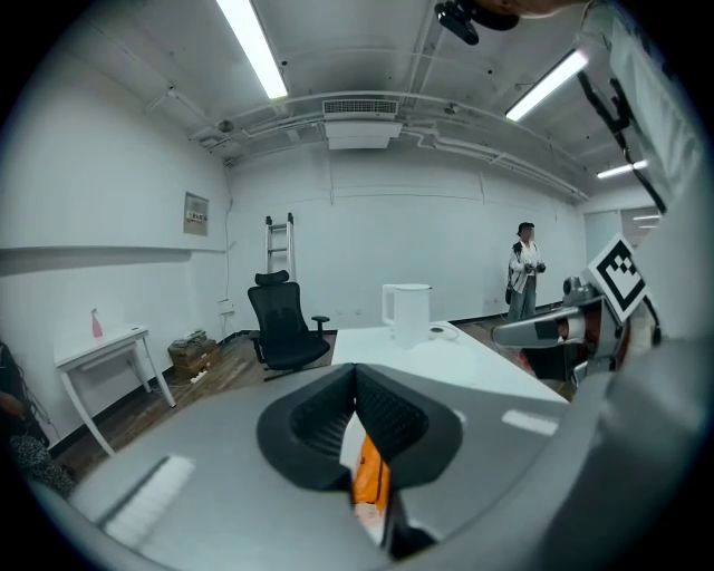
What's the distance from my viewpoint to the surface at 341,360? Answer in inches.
21.5
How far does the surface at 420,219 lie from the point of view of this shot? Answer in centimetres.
212.6
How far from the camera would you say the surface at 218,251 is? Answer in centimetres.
193.8
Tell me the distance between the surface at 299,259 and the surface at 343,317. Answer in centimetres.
98.8
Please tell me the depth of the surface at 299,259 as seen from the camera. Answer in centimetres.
218.8
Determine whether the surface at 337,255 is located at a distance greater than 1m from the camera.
Yes.
